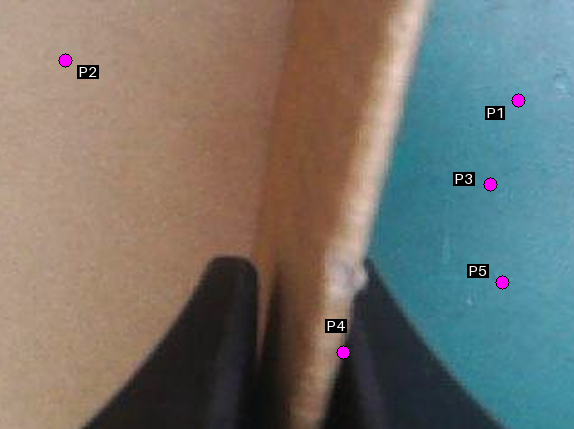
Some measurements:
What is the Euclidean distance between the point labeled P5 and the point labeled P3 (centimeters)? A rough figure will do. Approximately 2 centimeters.
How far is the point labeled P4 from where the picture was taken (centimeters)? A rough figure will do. Approximately 10 centimeters.
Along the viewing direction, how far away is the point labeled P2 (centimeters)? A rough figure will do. Approximately 18 centimeters.
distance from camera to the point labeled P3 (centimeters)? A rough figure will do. Approximately 19 centimeters.
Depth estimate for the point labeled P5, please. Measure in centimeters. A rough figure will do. Approximately 19 centimeters.
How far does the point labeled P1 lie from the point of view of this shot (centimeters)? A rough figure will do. Approximately 18 centimeters.
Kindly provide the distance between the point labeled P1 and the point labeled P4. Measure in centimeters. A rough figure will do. Approximately 10 centimeters.
